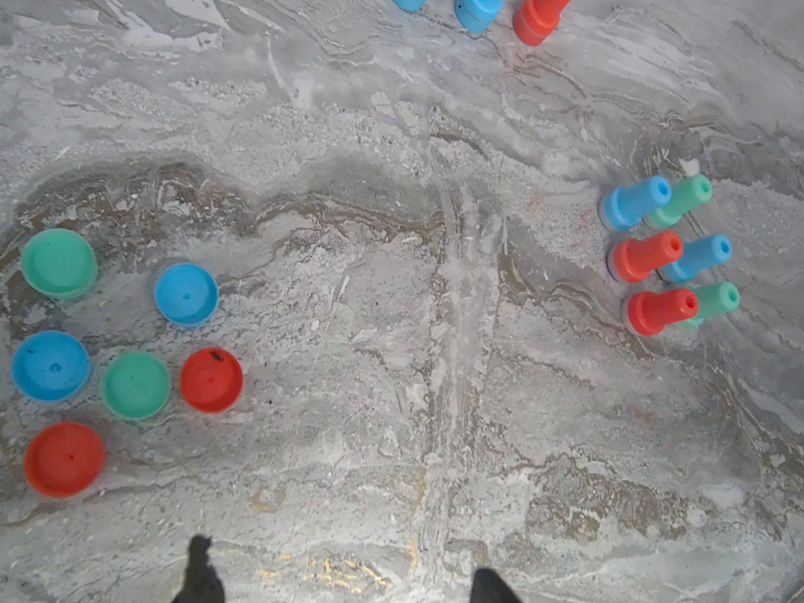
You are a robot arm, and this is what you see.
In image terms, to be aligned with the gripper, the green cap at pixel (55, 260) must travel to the right.
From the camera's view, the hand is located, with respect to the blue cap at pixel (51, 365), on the right.
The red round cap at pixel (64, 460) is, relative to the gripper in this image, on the left.
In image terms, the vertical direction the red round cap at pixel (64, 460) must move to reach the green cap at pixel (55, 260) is up.
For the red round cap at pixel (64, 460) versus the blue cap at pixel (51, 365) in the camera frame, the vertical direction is down.
